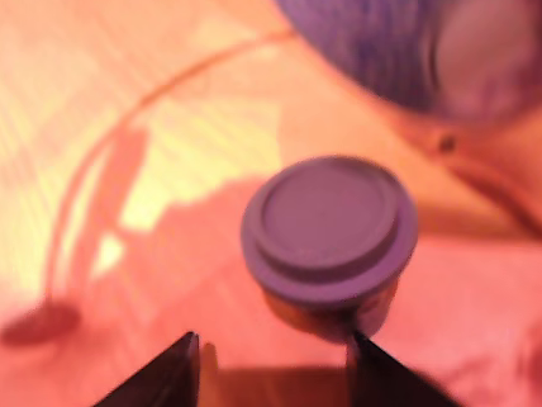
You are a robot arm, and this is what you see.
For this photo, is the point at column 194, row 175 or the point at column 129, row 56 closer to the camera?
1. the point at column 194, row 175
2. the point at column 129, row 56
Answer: 1
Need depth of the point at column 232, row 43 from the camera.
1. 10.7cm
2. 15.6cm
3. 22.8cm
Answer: 3
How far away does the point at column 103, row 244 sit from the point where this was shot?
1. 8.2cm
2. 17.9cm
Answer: 2
